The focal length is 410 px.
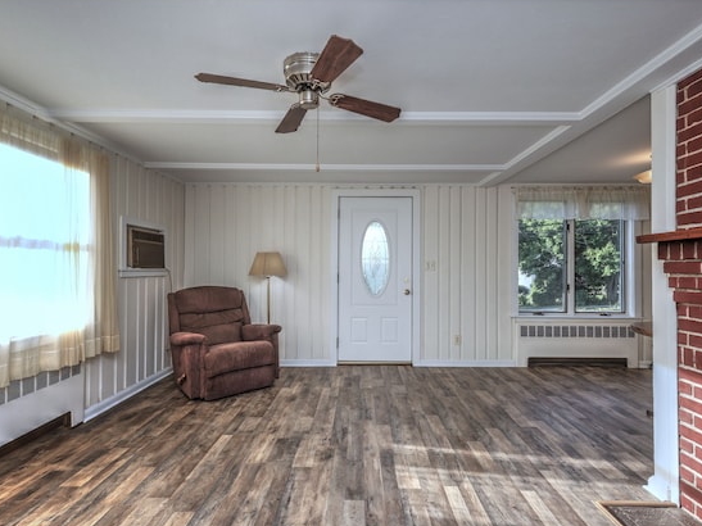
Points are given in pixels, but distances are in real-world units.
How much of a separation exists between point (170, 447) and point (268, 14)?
2643 mm

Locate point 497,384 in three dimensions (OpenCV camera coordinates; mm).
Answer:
(1526, 1260, 4202)

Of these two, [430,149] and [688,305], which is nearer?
[688,305]

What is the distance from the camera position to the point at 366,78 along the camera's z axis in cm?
226

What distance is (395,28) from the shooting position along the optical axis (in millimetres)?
1789

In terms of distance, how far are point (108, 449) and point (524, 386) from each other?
3.61 metres

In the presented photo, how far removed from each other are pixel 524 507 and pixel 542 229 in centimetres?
384

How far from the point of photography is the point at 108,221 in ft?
11.3

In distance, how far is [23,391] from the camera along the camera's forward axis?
9.02 feet

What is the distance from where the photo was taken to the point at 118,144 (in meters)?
3.61

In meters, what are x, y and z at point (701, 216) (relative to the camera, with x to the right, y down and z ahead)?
(1.67, -0.22, 1.88)

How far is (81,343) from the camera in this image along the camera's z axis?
315 centimetres

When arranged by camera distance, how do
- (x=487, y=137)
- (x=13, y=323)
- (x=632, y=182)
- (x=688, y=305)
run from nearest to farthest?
(x=688, y=305), (x=13, y=323), (x=487, y=137), (x=632, y=182)

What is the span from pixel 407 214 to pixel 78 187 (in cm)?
334

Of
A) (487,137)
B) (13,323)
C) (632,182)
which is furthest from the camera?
(632,182)

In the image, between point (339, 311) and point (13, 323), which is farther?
point (339, 311)

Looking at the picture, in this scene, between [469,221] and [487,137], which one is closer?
[487,137]

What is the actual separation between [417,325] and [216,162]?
2.95m

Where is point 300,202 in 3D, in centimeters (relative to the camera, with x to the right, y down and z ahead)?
(-61, -76, 511)

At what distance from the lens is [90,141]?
11.1 feet

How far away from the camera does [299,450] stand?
2.68 meters

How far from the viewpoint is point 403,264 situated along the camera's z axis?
5.06m

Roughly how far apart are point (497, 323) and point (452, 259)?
0.97 metres
